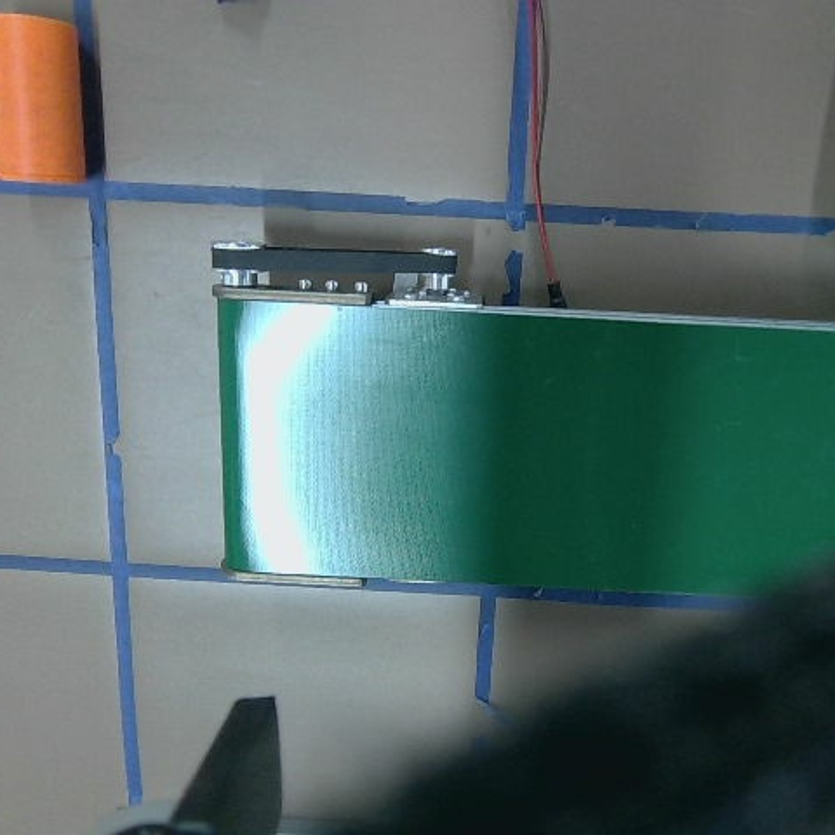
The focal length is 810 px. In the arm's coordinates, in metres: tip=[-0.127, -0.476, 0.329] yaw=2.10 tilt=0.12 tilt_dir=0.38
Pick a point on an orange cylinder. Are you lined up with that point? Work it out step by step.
Orange cylinder: at (28, 53)
Spot straight below the gripper: (488, 415)
Gap right in the image ~ -0.230 m
Gap up in the image ~ 0.188 m
Image right, in the arm's axes = (cos(yaw), sin(yaw)) = (cos(2.10), sin(2.10)) = (-0.505, 0.863)
Image up, in the arm's axes = (-sin(yaw), cos(yaw)) = (-0.863, -0.505)
Move = gap right * image right + gap up * image up = -0.230 * (-0.505, 0.863) + 0.188 * (-0.863, -0.505) = (-0.046, -0.293) m
Goal = tip + move = (-0.127, -0.476) + (-0.046, -0.293) = (-0.173, -0.769) m
Length of the move = sqrt((-0.046)**2 + (-0.293)**2) = 0.297 m
Lined up (within 0.02 m)? 0.297 >= 0.02, so no
